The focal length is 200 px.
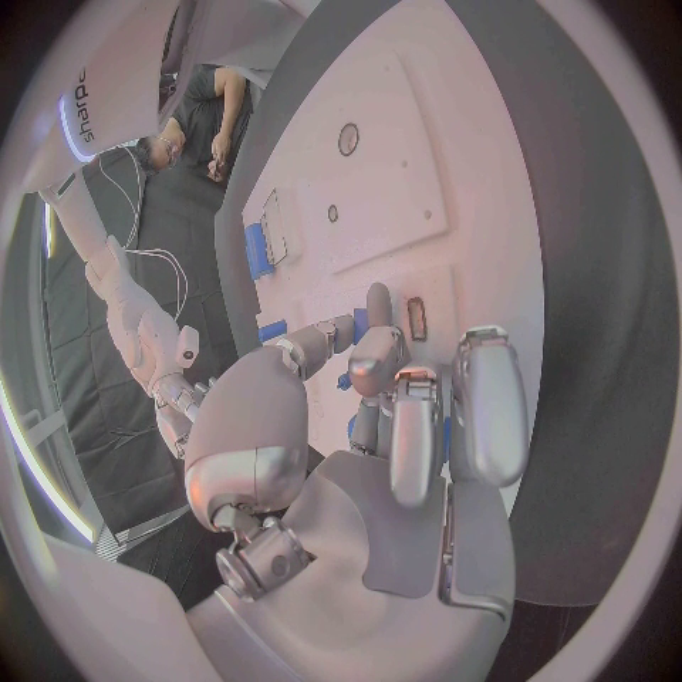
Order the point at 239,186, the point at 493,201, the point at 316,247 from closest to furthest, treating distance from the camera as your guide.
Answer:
the point at 493,201
the point at 316,247
the point at 239,186

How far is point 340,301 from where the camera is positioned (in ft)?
0.58

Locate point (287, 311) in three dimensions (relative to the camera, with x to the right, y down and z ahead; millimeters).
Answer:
(-71, -32, 243)

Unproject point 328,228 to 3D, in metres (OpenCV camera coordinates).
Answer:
(-0.012, -0.082, 0.161)

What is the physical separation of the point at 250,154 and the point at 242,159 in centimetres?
5.6

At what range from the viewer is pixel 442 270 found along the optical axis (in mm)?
103

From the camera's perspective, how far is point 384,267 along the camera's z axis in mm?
139

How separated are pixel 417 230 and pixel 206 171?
151.2 cm

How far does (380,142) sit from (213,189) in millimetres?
1393

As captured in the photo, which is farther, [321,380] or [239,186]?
[239,186]

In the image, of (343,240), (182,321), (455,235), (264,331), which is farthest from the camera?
(182,321)

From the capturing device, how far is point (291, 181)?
188 mm

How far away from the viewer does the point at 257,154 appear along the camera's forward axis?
24.8 cm

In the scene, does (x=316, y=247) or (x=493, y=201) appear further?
(x=316, y=247)

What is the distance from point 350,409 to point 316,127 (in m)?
0.24

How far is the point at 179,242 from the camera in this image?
807mm

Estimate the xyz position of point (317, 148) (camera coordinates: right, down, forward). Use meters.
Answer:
(-0.024, -0.147, 0.146)

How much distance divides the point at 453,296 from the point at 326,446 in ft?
0.85

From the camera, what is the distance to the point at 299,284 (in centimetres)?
22.6

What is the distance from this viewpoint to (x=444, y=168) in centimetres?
8.8

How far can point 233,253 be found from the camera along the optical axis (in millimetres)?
427

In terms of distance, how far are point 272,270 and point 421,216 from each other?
0.721 feet
